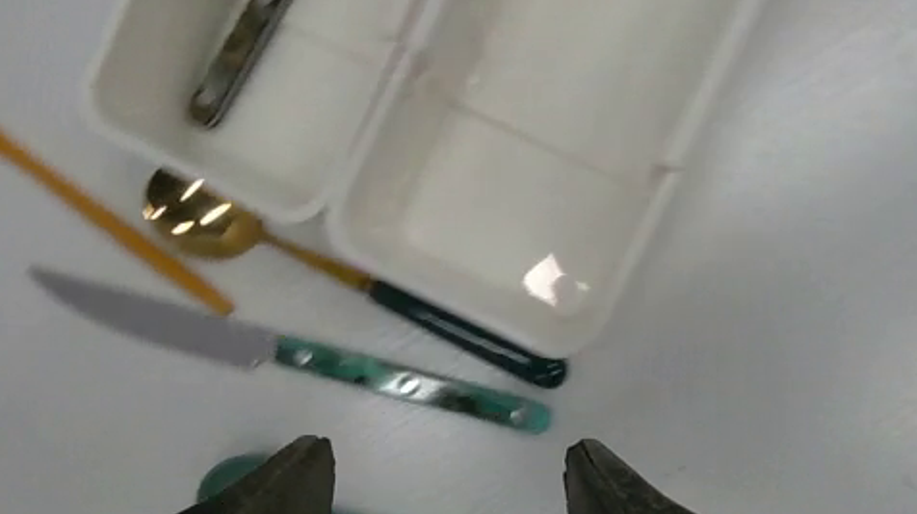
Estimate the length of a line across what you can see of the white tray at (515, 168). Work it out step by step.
Real size: about 8.9 cm
Edges: (447, 7), (696, 131)
Size in the image = sqrt((696 - 447)^2 + (131 - 7)^2) = 278 px
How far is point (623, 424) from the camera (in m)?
0.294
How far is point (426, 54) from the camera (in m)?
0.243
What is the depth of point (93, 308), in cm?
32.5
